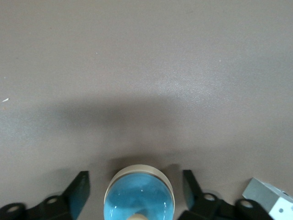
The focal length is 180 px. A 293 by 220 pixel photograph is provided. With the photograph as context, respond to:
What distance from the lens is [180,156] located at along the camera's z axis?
165 millimetres

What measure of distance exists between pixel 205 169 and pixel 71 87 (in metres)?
0.146

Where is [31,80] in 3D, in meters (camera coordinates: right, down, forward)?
(-0.109, -0.028, 0.165)

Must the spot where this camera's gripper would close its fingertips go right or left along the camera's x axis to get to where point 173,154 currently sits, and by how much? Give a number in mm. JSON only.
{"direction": "right", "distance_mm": 35}

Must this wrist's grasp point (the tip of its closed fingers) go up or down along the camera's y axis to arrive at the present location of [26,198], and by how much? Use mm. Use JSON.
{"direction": "down", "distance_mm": 25}

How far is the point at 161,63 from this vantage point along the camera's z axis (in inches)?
6.36

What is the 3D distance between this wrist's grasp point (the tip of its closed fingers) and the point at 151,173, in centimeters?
1.7

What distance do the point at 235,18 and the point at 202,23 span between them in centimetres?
2.9

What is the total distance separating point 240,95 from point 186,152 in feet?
0.235

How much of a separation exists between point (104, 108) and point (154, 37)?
8.0 cm

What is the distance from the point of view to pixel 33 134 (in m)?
0.167

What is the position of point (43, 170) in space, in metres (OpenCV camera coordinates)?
(-0.100, 0.057, 0.169)

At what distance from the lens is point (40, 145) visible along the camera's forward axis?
0.550 feet

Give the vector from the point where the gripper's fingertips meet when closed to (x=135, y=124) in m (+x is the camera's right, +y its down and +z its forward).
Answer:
(-0.001, -0.047, 0.001)

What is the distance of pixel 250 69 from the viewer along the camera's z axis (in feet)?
0.524

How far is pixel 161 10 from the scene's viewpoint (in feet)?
0.523

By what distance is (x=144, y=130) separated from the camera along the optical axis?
6.49 inches

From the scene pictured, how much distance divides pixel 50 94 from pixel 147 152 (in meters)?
0.106

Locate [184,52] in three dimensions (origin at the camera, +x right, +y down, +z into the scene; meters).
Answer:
(0.033, -0.052, 0.161)

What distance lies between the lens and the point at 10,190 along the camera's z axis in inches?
6.69

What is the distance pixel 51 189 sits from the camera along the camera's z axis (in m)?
0.169
